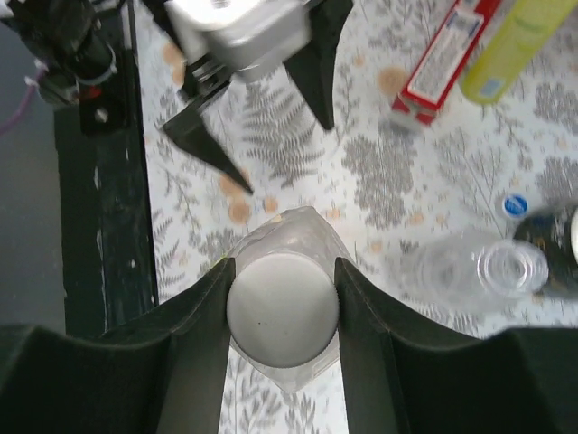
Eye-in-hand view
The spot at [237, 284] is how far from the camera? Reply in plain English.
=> Roughly 12.3 cm.
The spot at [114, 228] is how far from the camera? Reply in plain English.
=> Roughly 45.9 cm.
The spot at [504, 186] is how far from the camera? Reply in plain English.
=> Roughly 40.7 cm.
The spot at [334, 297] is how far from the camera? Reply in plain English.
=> Roughly 12.6 cm.
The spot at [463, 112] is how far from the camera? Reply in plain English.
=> Roughly 42.9 cm.
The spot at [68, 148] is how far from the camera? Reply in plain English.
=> Roughly 49.0 cm.
